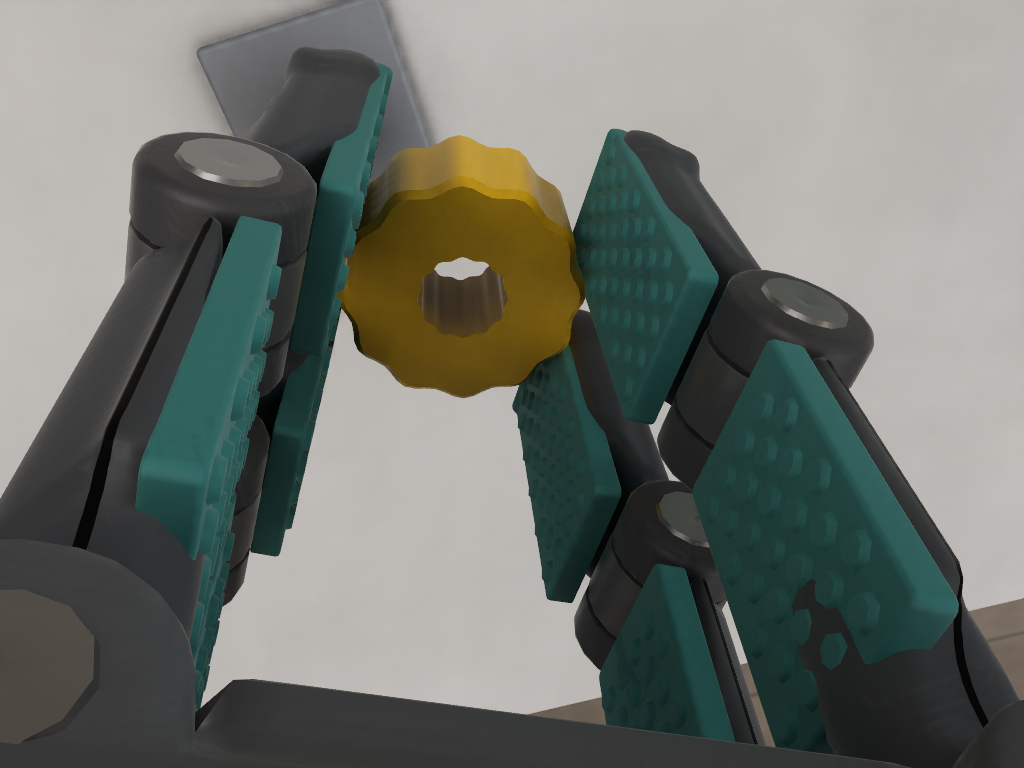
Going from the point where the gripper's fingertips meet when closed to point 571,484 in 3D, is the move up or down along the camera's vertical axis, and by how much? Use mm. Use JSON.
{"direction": "down", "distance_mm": 23}

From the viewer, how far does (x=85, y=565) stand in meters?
0.042

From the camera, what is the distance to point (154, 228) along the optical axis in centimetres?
7.9

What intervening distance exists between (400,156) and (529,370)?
3.6 cm

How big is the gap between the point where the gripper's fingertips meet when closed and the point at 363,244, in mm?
16

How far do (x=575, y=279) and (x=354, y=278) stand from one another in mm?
30

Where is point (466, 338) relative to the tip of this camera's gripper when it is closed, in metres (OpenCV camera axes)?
(0.000, 0.004, 0.005)

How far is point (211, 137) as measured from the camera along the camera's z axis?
8.7 cm

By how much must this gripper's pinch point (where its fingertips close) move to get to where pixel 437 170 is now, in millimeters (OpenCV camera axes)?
(-3, -19, -3)

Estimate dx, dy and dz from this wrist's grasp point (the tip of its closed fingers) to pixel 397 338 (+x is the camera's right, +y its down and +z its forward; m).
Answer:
(-0.009, 0.004, 0.004)

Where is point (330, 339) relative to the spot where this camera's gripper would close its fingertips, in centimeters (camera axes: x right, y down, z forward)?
(-1.8, 0.4, 0.0)

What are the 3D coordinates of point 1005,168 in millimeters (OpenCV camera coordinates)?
(205, -90, 386)

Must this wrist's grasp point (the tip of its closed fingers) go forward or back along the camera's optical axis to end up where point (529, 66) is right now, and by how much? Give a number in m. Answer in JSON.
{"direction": "forward", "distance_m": 0.222}

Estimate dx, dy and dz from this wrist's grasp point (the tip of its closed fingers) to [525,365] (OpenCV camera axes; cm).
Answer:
(0.9, 0.8, 0.8)

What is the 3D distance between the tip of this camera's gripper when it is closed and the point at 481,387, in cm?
1.5

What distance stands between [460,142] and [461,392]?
0.118ft

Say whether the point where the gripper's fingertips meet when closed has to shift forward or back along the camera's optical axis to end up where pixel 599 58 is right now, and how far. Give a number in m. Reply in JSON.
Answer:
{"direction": "forward", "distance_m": 0.222}

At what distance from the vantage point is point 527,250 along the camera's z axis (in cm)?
12.6

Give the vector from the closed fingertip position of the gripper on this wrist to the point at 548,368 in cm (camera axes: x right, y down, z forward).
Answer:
(1.3, 0.8, 1.4)

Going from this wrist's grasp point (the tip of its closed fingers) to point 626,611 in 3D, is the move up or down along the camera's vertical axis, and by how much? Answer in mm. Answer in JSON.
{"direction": "down", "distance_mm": 37}
